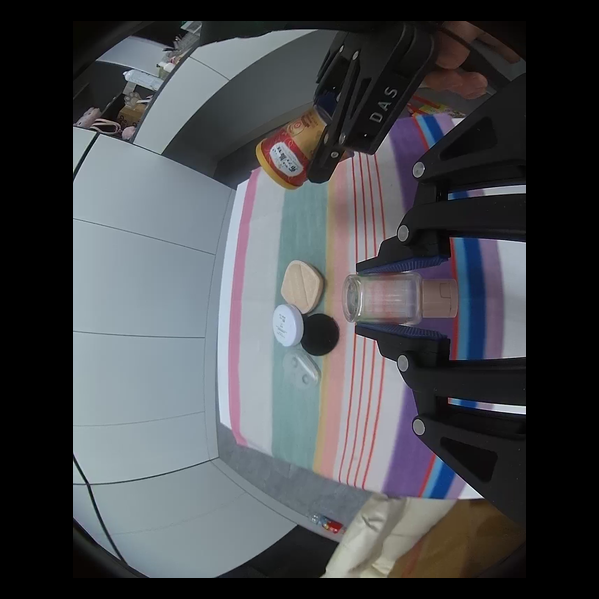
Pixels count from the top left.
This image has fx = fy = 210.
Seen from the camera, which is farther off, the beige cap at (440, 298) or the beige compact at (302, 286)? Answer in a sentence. Between the beige cap at (440, 298) and the beige compact at (302, 286), the one lying at greater depth is the beige compact.
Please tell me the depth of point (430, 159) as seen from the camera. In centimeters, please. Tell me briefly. The camera is separated from point (430, 159) by 5.3 centimeters.
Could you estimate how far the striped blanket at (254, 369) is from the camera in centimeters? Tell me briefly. The striped blanket at (254, 369) sits 33.1 centimeters from the camera.
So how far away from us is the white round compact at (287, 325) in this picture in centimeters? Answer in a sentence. The distance from the camera to the white round compact at (287, 325) is 26.9 centimeters.
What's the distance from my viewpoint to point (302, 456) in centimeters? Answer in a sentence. By my estimate, point (302, 456) is 26.1 centimeters from the camera.
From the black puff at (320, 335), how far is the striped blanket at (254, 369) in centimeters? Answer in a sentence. A straight line from the black puff at (320, 335) to the striped blanket at (254, 369) would be 14.2 centimeters long.
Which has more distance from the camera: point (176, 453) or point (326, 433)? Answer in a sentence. Between point (326, 433) and point (176, 453), the more distant from the lens is point (176, 453).
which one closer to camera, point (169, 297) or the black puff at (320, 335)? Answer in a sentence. Of point (169, 297) and the black puff at (320, 335), nearest the camera position is the black puff at (320, 335).
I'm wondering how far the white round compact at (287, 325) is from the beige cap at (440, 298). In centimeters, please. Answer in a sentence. The white round compact at (287, 325) lies at a distance from the beige cap at (440, 298) of about 20.2 centimeters.
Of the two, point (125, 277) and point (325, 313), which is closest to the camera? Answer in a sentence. Looking at point (125, 277) and point (325, 313), the camera sits closer to point (325, 313).
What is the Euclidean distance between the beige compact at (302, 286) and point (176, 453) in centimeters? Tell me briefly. The beige compact at (302, 286) and point (176, 453) are 134.6 centimeters apart.
